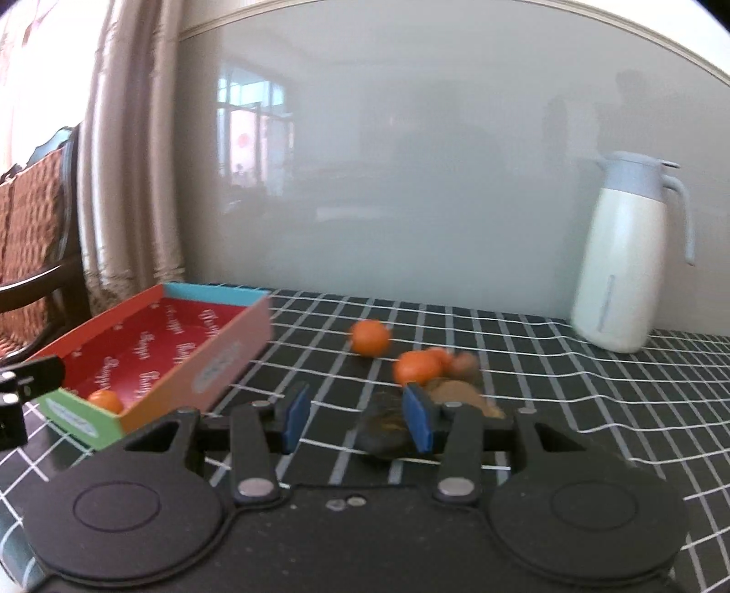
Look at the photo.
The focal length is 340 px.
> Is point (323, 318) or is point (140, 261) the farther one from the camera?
I think point (140, 261).
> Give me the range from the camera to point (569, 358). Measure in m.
It's about 0.345 m away.
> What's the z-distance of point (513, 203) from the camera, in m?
About 0.440 m.
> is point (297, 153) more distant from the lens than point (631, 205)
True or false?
true
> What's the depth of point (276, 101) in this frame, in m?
0.463 m or so.
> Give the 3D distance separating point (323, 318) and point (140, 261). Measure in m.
About 0.404 m, straight-line.
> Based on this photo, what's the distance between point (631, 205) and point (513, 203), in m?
That's roughly 0.179 m.
